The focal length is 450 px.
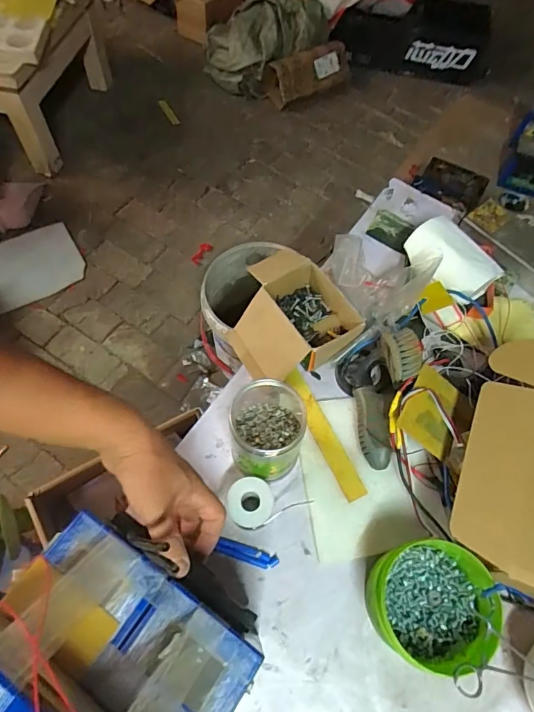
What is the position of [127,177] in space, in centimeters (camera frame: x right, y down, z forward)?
(-54.9, -70.5, 175.8)

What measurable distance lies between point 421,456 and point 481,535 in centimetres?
12.3

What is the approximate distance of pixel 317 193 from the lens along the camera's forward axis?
5.683 feet

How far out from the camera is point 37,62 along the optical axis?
1.438m

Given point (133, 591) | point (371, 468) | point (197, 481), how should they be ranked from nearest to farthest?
point (133, 591), point (197, 481), point (371, 468)

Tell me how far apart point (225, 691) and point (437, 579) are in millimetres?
260

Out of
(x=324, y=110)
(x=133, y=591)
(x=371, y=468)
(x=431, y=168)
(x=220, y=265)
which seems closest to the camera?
(x=133, y=591)

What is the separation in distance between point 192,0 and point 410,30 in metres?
0.902

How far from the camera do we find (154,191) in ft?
5.580

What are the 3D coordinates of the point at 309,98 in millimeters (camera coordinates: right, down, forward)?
(178, -1075, 1862)

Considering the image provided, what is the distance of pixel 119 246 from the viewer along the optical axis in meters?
1.606

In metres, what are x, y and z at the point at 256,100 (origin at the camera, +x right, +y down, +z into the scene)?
(-0.041, -1.050, 1.833)

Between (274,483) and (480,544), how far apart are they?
23.6cm

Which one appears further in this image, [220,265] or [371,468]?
[220,265]

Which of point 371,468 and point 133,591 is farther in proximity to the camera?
point 371,468

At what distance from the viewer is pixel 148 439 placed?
0.412m

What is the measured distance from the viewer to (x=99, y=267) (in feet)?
5.131

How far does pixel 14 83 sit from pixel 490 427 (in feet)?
5.729

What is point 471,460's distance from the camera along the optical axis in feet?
1.633

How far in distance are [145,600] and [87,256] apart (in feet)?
4.744

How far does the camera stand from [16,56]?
1425mm

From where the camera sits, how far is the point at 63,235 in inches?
63.29

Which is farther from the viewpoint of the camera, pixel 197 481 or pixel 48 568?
pixel 197 481
